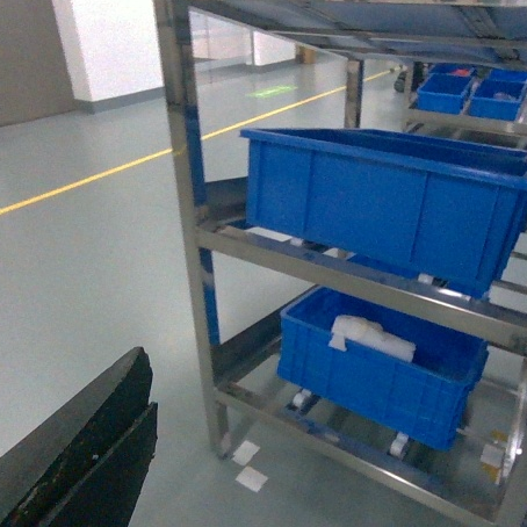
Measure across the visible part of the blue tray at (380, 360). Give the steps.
Real size ≈ 41.1 cm
Edge pixels: (282, 319), (467, 397)
Size in the image = sqrt((467 - 282)^2 + (397 - 319)^2) = 201 px
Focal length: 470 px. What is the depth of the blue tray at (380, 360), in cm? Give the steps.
Depth = focal length * real size / size in the image = 470 * 41.1 / 201 = 96.1 cm
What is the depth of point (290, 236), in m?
0.84
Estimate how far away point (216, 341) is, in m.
1.03
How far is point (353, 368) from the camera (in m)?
0.98
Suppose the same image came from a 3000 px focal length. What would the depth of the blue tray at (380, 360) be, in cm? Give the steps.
Depth = focal length * real size / size in the image = 3000 * 41.1 / 201 = 613.4 cm
